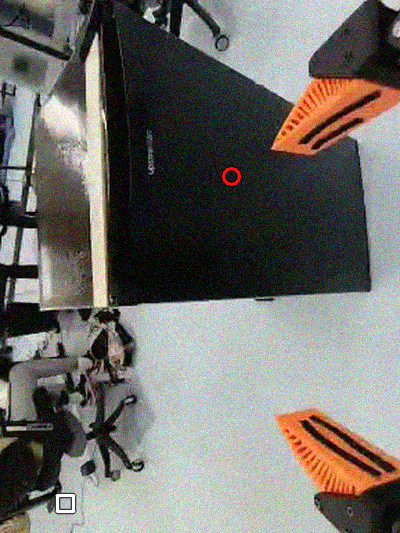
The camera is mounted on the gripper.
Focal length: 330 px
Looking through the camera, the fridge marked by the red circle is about 0.63 metres away.
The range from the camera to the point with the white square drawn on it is 3.30 metres.
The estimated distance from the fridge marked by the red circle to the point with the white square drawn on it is 3.99 metres.
